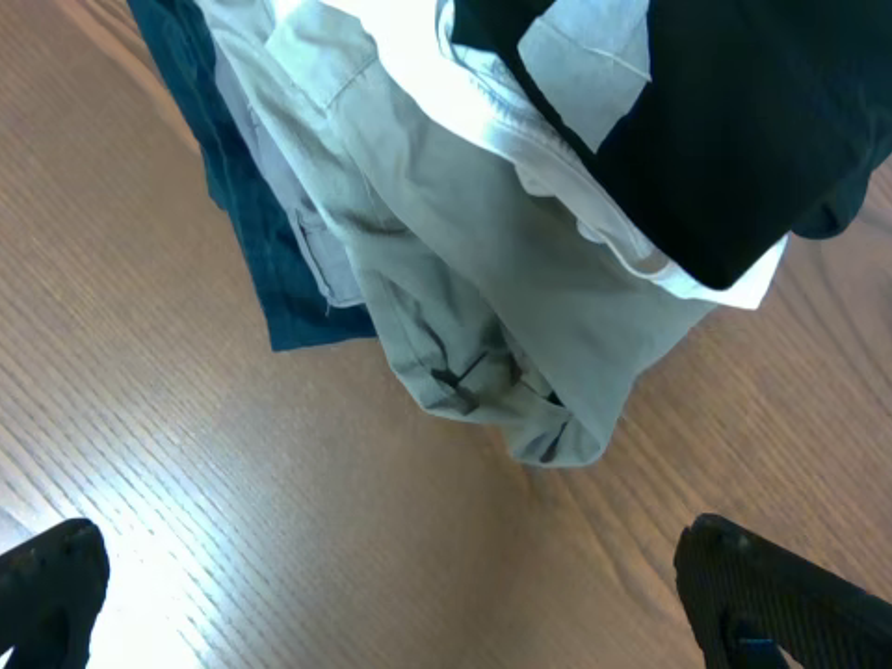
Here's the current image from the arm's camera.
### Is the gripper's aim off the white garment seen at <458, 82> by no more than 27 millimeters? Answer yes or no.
no

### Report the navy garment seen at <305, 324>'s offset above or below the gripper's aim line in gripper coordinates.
57 millimeters down

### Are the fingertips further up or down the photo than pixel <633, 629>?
up

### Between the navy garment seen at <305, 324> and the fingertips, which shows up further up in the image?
the navy garment seen at <305, 324>

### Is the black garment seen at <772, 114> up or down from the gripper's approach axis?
up

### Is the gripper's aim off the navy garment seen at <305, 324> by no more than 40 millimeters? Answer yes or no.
no

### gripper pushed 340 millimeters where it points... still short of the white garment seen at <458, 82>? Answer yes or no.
no

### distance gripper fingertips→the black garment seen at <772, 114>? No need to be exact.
216 millimeters

